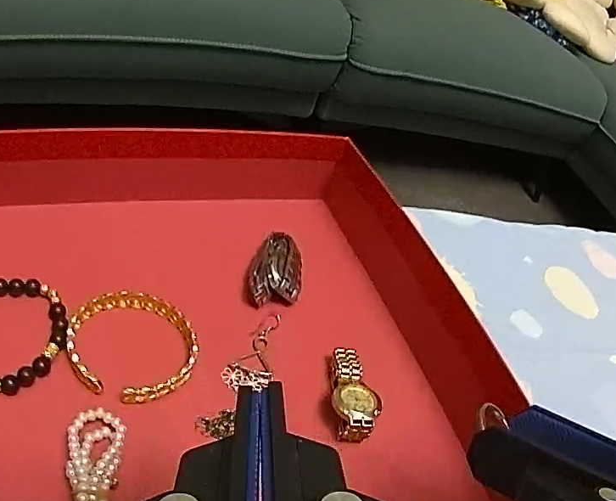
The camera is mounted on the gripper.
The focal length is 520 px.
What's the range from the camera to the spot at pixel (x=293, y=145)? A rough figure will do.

31 centimeters.

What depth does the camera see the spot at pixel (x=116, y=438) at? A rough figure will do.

18 centimeters.

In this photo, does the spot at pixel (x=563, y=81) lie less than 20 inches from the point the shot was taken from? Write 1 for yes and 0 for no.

0

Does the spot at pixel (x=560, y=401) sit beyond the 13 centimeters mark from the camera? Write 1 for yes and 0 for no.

1

